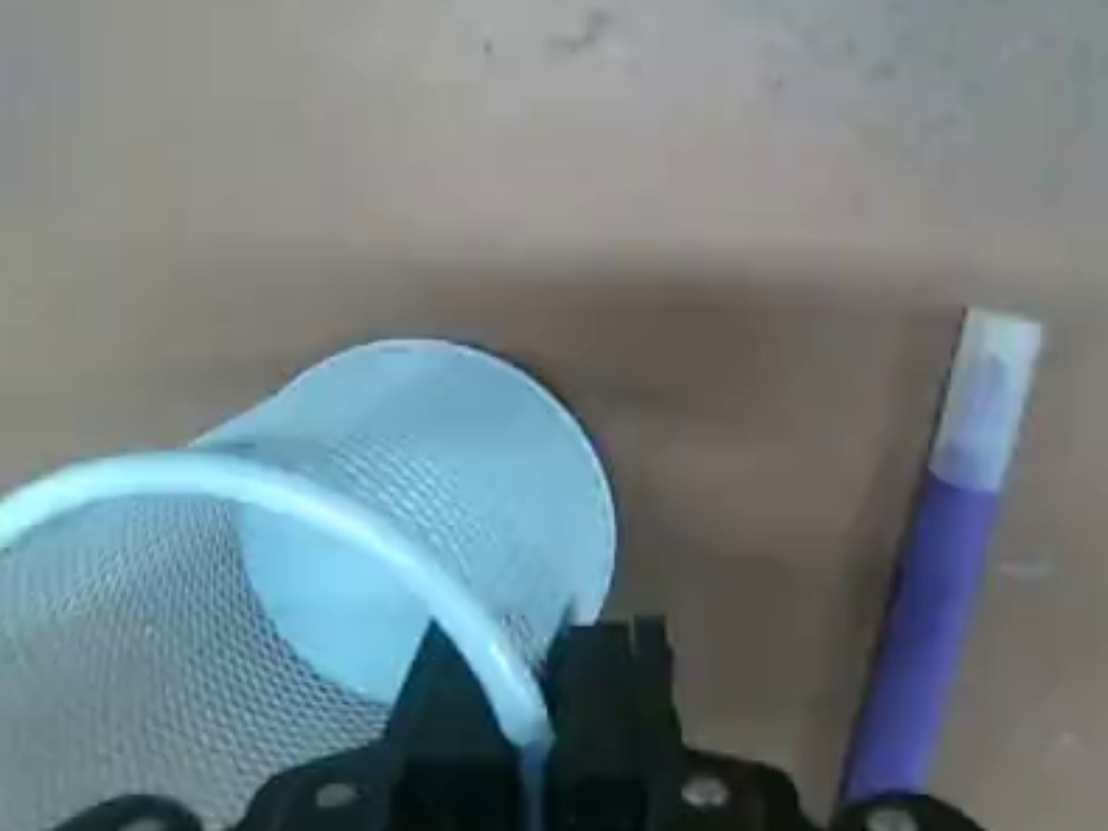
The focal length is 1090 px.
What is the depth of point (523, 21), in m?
0.218
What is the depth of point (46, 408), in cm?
23.1
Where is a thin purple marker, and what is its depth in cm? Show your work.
Position in the image: (941, 568)
Opposite edges: (901, 551), (982, 573)
Size in the image = sqrt((982 - 901)**2 + (573 - 551)**2) = 84 px
True size ~ 1.7 cm
Distance = focal length * true size / size in the image = 1090 * 1.7 / 84 = 22.1 cm
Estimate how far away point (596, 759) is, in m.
0.113
